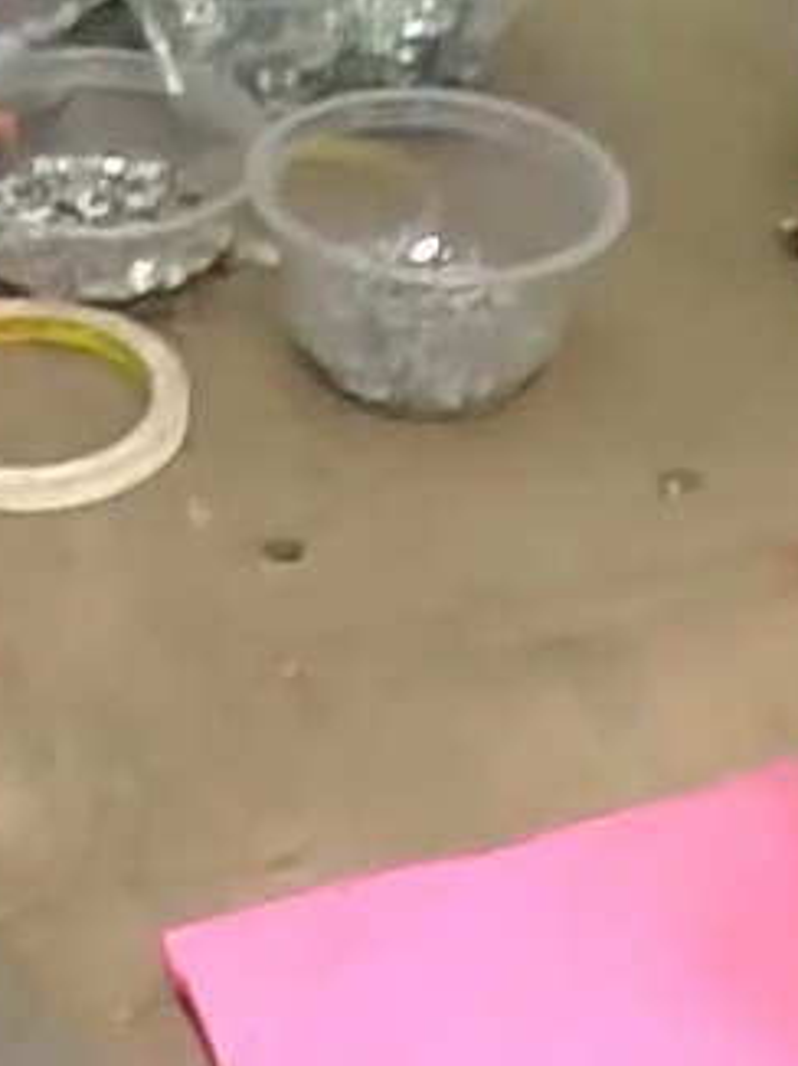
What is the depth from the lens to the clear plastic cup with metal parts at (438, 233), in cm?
63.0
